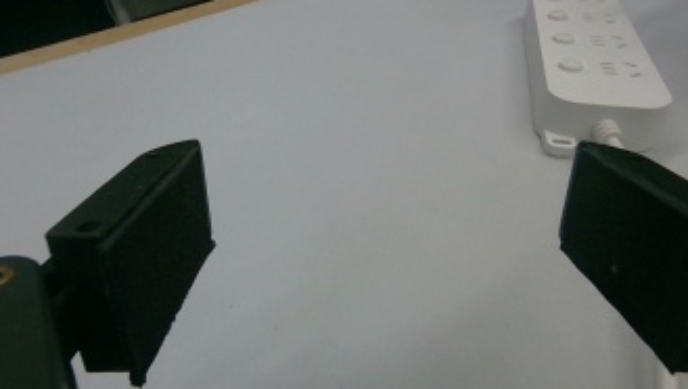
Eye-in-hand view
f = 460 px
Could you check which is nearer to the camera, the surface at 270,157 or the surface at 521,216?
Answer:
the surface at 521,216
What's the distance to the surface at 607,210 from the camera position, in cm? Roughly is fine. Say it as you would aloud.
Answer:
nine centimetres
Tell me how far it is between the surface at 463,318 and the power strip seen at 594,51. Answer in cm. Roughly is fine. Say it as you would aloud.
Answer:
twenty-two centimetres
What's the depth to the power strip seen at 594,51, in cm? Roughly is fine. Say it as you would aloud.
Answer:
thirty centimetres
